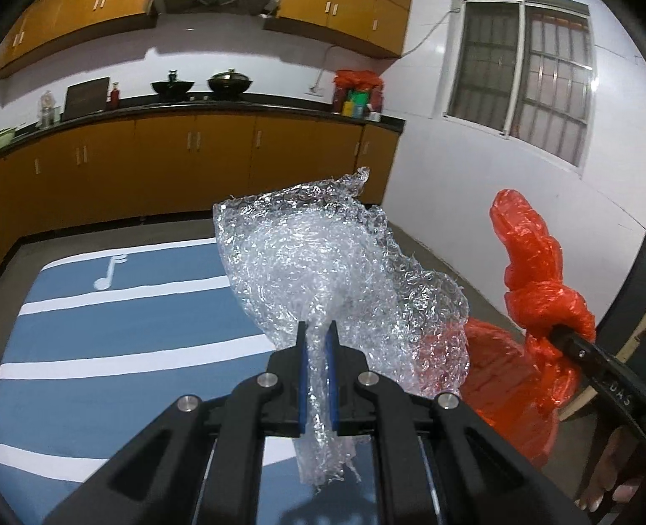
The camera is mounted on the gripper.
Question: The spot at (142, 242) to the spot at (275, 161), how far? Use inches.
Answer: The real-world distance between the spot at (142, 242) and the spot at (275, 161) is approximately 38.4 inches.

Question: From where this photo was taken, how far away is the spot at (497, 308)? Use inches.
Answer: The spot at (497, 308) appears at a camera distance of 51.6 inches.

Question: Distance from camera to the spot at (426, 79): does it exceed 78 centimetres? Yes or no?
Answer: Yes

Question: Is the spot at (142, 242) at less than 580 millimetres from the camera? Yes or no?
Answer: No

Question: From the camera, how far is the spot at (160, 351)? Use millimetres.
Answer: The spot at (160, 351) appears at a camera distance of 243 millimetres.

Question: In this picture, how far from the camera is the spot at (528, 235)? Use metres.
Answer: Along the camera's viewing axis, the spot at (528, 235) is 0.138 metres out.

